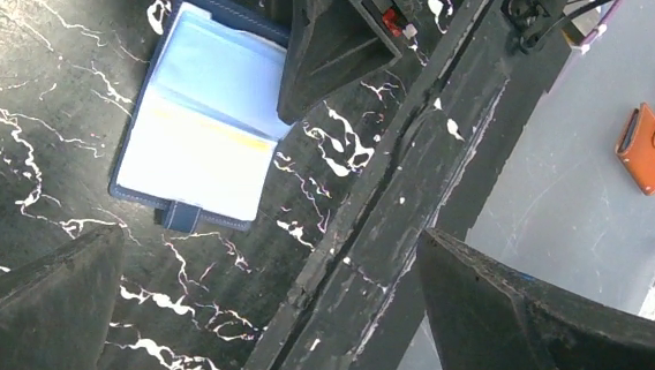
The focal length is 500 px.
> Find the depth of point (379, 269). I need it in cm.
46.3 cm
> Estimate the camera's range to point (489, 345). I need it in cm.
10.3 cm
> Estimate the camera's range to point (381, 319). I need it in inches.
18.4 in
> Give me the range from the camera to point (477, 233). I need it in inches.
20.9 in
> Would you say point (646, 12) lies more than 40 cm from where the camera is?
yes
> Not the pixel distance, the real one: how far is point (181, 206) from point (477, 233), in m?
0.323 m
